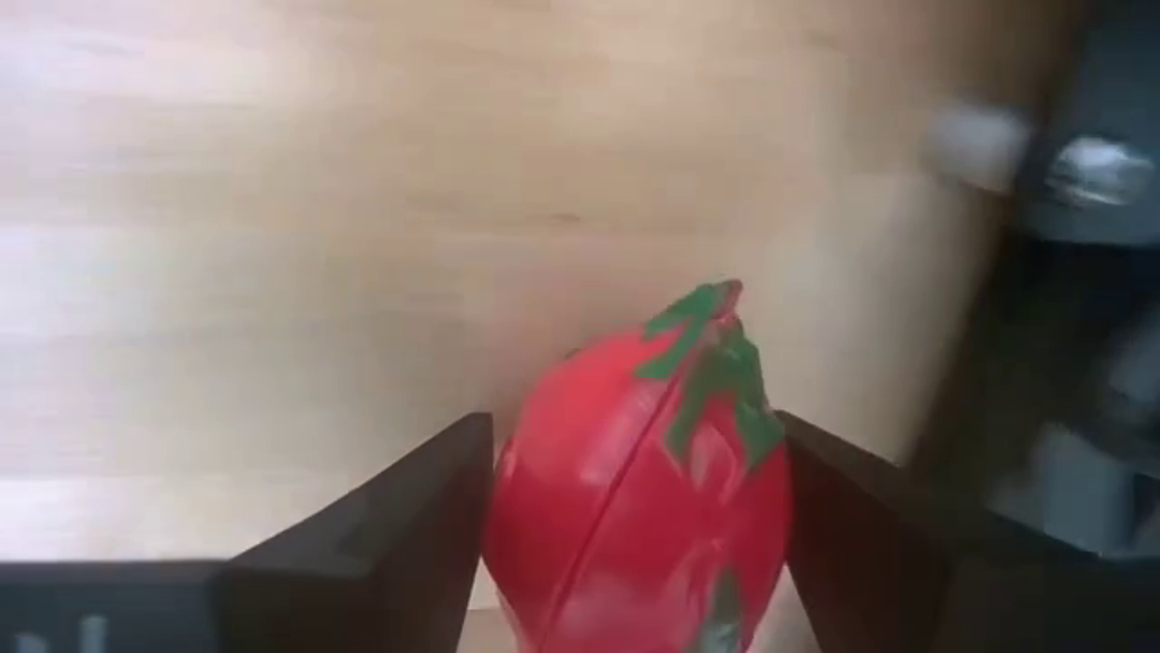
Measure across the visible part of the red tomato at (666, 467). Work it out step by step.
Actual span: about 4.3 cm
Opposite edges: (497, 467), (789, 467)
Span in pixels = 789 - 497 = 292 px
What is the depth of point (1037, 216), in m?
0.10
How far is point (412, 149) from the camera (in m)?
0.09
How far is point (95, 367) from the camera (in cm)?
9.5
